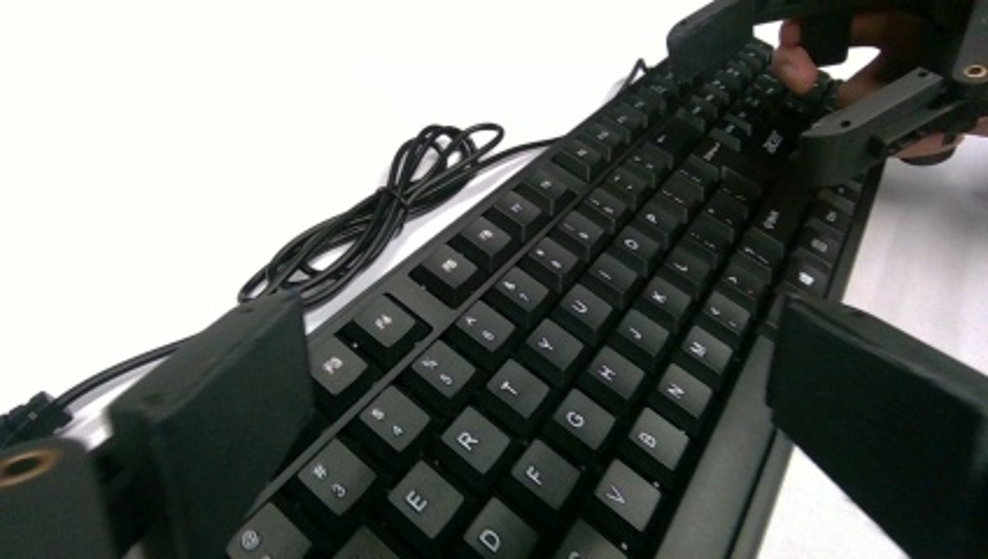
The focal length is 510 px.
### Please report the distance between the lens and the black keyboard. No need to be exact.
Close to 151 mm.

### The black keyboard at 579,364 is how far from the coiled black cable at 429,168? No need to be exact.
About 114 mm apart.

